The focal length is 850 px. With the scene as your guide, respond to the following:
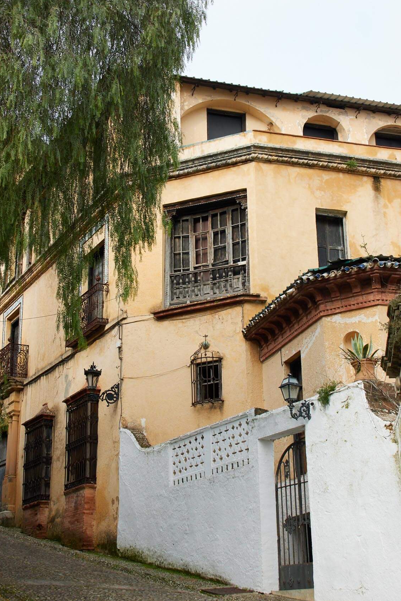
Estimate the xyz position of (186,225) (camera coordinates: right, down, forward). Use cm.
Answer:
(-29, -154, 1724)

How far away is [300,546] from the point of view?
10.9 metres

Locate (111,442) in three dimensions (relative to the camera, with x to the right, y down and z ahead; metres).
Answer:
(-1.71, 2.72, 16.38)

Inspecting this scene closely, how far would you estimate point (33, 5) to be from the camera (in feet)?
27.1

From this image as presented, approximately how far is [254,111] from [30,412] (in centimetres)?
929

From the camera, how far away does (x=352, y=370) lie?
1335cm

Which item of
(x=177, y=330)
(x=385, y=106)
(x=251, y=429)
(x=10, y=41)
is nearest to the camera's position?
(x=10, y=41)

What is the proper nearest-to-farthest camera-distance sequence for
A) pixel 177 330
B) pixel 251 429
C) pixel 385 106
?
pixel 251 429 < pixel 177 330 < pixel 385 106

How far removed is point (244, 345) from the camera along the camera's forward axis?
625 inches

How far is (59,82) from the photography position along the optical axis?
8.28 meters

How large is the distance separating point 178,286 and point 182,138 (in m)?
7.22

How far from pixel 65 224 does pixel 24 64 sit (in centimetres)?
181

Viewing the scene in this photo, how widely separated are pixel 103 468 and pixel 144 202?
8.32 m

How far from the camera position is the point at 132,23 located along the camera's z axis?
9.11 metres

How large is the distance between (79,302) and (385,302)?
5747mm

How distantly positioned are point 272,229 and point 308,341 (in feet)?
10.3

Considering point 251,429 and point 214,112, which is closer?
point 251,429

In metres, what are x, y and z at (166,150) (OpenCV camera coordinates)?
(-0.39, -1.70, 9.53)

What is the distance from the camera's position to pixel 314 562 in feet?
33.1

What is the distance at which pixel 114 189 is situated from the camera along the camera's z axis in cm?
933

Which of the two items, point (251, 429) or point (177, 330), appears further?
point (177, 330)

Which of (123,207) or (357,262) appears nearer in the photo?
(123,207)

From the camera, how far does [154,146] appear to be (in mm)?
9484
